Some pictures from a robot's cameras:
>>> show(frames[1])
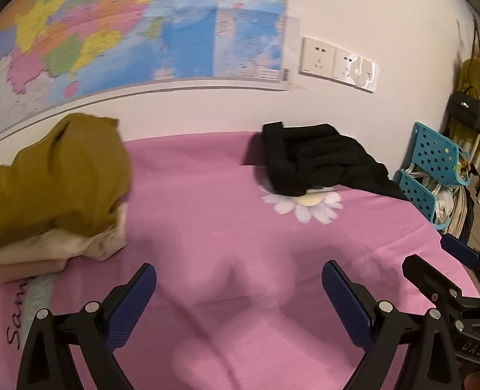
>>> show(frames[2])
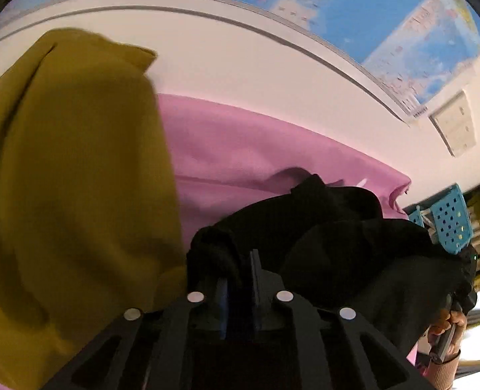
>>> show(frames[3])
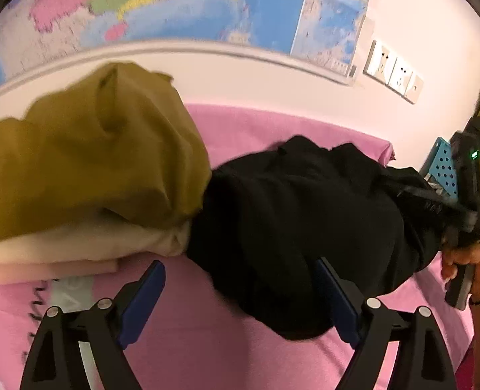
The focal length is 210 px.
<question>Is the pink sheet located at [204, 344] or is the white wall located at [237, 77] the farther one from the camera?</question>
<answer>The white wall sits farther back.</answer>
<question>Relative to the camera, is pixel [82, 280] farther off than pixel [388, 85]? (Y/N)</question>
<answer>N.</answer>
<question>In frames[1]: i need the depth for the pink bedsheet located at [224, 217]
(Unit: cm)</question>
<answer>Its depth is about 26.1 cm.</answer>
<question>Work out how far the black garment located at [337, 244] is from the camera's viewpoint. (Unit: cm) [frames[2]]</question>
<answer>Roughly 18.3 cm.</answer>
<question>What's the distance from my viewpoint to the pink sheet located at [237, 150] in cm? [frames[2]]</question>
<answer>23.0 cm.</answer>
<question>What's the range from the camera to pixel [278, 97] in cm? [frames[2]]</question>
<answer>Estimated at 19.3 cm.</answer>
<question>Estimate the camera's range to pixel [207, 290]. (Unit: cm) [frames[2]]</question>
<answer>Close to 8.1 cm.</answer>
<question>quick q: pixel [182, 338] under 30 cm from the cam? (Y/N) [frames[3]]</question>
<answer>Y.</answer>
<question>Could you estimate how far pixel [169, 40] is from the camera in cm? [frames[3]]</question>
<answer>Approximately 21.7 cm.</answer>
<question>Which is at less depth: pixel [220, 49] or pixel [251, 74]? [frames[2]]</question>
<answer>It looks like pixel [220, 49] is nearer.</answer>
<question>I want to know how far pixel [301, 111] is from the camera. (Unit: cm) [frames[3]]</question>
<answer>It's roughly 35.3 cm from the lens.</answer>
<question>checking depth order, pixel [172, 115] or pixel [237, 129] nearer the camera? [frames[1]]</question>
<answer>I'd say pixel [172, 115].</answer>
